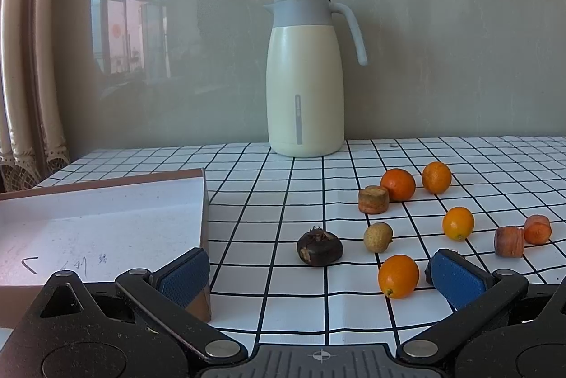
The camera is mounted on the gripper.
Is the dark chestnut-like fruit at (318, 248) more than 0.7 inches wide, edge to edge?
A: Yes
B: No
A
how far away is the orange at (398, 275) from the dark chestnut-like fruit at (318, 248)
A: 2 inches
B: 3 inches
B
Distance from camera: which is greater, the cream thermos jug or the small brown fruit at (378, 236)?
A: the small brown fruit
B: the cream thermos jug
B
